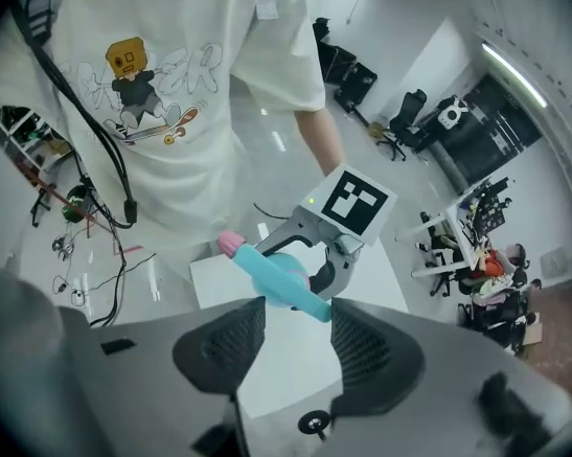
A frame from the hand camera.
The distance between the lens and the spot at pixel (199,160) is 0.249m.
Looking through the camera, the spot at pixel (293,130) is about 2.056m away.
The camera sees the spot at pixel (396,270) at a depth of 1.566m.
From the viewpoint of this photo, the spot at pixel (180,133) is 0.193m away.
